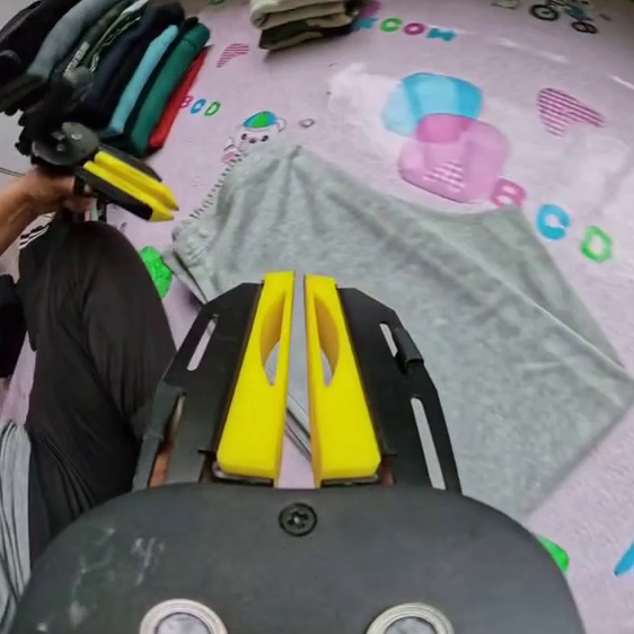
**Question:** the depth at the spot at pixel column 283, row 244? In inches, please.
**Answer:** approx. 16.4 in

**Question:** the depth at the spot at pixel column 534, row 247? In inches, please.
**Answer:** approx. 12.0 in

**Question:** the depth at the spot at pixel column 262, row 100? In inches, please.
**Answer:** approx. 20.7 in

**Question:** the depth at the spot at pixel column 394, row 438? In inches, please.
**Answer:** approx. 2.7 in

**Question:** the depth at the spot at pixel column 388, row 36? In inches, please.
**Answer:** approx. 17.0 in

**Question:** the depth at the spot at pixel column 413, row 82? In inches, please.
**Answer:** approx. 15.9 in

